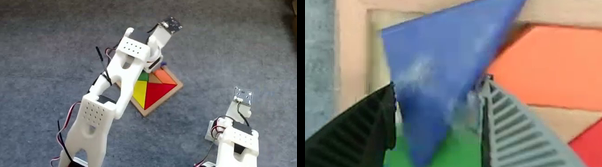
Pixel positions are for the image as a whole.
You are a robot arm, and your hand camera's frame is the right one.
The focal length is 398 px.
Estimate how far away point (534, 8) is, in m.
0.119
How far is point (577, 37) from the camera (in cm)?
11.9
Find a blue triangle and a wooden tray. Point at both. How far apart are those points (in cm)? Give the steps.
Blue triangle: pixel (440, 51), depth ≈ 12.1 cm
Wooden tray: pixel (349, 39), depth ≈ 12.9 cm
Gap in the image plane ≈ 2.9 cm
Depth gap = 12.9 - 12.1 = 0.8 cm
Distance = sqrt(gap in the image plane^2 + depth gap^2) = sqrt(2.9^2 + 0.8^2) = 3.0 cm
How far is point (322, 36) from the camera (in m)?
0.138
